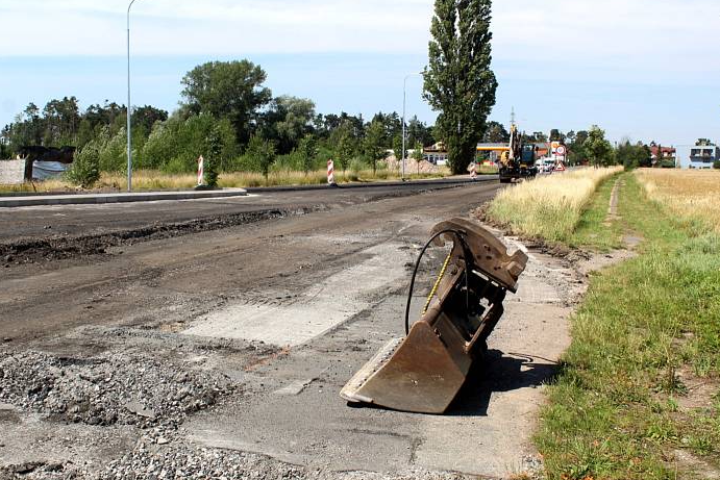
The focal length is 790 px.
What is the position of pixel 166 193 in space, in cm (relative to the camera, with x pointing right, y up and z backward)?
(-759, 184, -3070)

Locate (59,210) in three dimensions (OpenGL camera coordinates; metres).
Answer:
(-8.46, 0.82, -22.03)

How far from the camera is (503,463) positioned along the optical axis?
468cm

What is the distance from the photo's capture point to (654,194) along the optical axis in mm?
40440

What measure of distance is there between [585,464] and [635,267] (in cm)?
880

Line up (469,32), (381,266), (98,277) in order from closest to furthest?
(98,277)
(381,266)
(469,32)

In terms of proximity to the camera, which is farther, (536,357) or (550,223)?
(550,223)

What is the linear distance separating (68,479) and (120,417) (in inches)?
36.9

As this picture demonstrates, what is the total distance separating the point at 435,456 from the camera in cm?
476

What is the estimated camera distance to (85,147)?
34.8 meters

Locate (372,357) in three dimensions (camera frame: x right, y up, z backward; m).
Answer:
(0.11, -1.01, -6.78)

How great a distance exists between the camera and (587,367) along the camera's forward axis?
21.9 feet

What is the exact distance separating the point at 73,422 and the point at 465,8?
71.5 metres

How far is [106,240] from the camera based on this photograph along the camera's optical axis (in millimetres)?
15122

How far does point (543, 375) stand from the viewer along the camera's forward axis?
653 cm

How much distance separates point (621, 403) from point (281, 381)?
2567 mm

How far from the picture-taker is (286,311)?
8976 mm

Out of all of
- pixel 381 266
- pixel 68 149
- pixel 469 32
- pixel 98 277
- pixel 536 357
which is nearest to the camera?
pixel 536 357

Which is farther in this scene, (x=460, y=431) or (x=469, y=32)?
(x=469, y=32)

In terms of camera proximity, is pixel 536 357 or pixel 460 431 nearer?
pixel 460 431

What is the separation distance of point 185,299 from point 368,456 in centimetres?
522

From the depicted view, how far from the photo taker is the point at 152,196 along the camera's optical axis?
2906 cm

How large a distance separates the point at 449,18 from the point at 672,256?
203 feet
